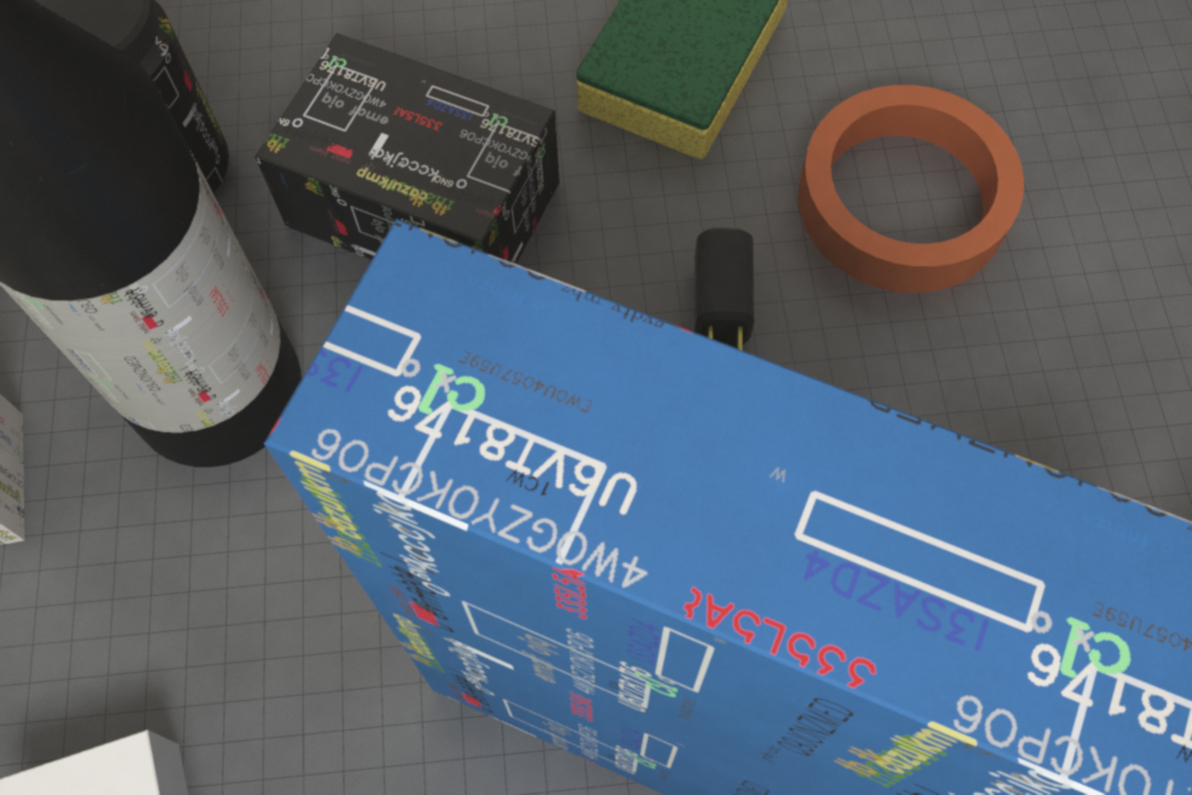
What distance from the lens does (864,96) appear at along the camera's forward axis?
1.892ft

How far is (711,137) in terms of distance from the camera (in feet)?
1.919

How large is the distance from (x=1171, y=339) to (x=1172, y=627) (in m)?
0.361

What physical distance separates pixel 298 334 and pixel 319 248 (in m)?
0.046

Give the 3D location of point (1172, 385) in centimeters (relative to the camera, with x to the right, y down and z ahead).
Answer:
(25.5, -0.5, 54.1)

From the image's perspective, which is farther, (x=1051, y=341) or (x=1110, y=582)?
(x=1051, y=341)

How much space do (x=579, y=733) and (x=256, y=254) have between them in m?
0.282

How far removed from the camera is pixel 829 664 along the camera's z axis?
22.7 cm

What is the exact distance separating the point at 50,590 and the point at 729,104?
1.232 ft

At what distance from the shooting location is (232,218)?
0.580 meters

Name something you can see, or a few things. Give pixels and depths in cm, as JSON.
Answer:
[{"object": "charger", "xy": [724, 286], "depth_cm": 52.6}, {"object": "box", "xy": [409, 154], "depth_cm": 52.5}]

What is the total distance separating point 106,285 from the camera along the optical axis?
15.27 inches

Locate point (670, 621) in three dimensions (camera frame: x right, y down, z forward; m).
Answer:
(0.014, 0.043, 0.235)

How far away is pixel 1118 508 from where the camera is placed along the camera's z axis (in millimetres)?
239

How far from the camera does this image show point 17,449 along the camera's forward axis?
0.525m

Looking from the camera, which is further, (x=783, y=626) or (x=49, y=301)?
(x=49, y=301)

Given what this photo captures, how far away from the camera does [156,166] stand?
372 mm

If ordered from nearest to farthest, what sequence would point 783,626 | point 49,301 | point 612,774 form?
1. point 783,626
2. point 49,301
3. point 612,774
